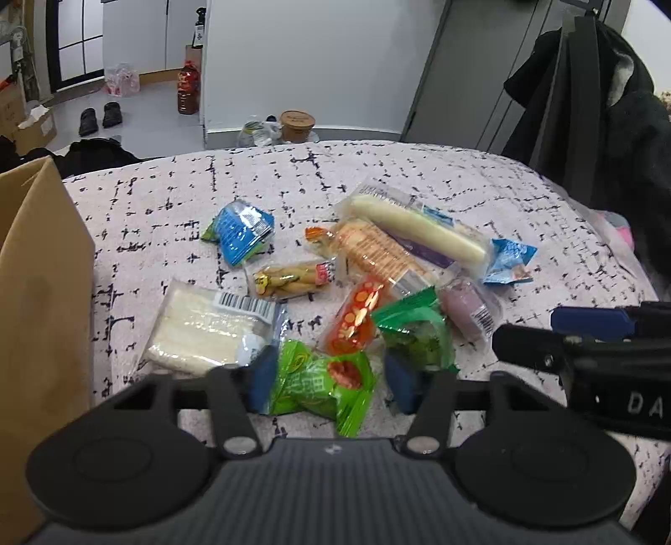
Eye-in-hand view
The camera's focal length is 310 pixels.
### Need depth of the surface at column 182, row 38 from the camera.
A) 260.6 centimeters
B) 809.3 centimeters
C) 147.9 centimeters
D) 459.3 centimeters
C

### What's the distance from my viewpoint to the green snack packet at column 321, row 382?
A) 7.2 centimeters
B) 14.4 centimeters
B

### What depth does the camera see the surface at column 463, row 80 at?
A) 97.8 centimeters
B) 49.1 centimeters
A

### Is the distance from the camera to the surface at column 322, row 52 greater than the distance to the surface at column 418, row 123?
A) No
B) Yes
A

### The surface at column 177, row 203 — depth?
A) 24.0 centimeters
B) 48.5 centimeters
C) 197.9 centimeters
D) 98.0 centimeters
A

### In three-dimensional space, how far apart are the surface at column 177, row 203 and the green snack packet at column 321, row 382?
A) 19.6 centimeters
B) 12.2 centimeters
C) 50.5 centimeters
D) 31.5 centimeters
A

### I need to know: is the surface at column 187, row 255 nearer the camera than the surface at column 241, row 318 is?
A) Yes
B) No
B

